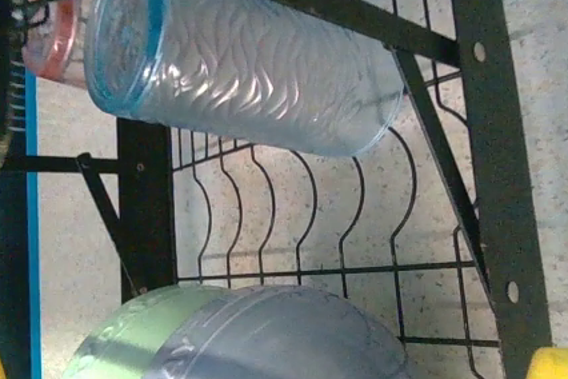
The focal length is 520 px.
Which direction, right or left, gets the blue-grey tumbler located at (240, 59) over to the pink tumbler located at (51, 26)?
left

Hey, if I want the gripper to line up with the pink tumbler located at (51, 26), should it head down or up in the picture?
up

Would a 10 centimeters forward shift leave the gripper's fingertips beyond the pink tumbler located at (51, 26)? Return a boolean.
false

